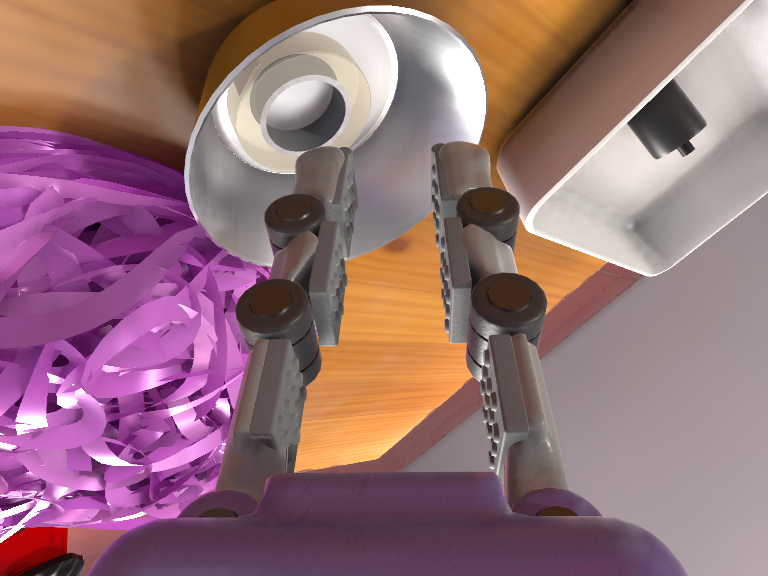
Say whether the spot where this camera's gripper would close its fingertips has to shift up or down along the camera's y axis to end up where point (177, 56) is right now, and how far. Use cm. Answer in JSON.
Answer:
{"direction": "up", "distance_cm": 4.6}

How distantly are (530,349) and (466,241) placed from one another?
0.083ft

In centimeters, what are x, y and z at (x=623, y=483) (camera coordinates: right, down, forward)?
(94.5, 77.1, 220.2)

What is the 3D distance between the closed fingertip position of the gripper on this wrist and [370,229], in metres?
0.073

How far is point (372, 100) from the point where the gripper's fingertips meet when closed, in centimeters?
7.8

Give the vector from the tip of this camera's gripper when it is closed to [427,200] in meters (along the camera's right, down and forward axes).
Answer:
(0.013, -0.013, 0.068)

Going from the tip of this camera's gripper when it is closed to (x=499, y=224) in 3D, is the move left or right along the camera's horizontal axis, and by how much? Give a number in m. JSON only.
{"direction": "right", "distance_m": 0.021}

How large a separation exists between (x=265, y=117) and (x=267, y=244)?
4.2 centimetres

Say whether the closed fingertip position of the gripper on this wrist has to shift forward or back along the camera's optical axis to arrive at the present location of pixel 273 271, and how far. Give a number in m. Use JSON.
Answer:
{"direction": "back", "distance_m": 0.018}

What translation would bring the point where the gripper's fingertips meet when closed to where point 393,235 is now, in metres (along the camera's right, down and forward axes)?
(0.001, -0.001, 0.071)

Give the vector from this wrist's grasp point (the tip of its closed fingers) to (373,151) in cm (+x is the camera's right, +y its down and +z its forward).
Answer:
(-0.6, -3.2, 7.4)

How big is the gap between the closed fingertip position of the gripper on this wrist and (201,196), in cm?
6.0

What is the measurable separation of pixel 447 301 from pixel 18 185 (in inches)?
4.69

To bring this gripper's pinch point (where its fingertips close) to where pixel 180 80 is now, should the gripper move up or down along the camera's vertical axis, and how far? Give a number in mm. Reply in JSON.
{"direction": "up", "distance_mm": 41}

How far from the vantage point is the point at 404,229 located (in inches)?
7.87

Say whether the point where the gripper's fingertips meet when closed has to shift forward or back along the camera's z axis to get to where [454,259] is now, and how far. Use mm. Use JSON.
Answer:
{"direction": "back", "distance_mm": 25}

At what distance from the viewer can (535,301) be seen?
0.094 metres

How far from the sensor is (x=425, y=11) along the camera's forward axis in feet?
0.578

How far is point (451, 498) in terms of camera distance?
0.063 m

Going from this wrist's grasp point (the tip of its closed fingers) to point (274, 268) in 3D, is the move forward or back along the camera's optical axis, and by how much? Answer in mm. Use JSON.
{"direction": "back", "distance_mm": 18}
